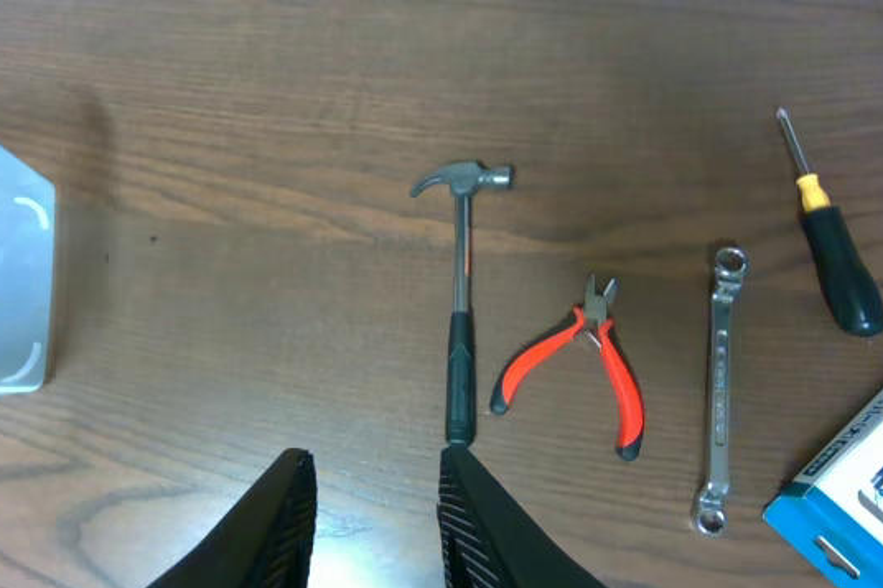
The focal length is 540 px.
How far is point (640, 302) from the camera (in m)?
0.33
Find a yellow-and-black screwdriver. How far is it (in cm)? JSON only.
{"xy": [845, 282], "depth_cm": 30.2}
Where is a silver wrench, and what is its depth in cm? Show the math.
Position in the image: (707, 516)
Endpoints: (707, 534), (732, 247)
Size in pixels = √((732 - 707)² + (534 - 247)²) = 288 px
Actual size ≈ 16.8 cm
Depth = focal length · actual size / size in pixels = 540 · 16.8 / 288 = 31.5 cm
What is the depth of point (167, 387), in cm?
36.3
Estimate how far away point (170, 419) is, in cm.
35.8
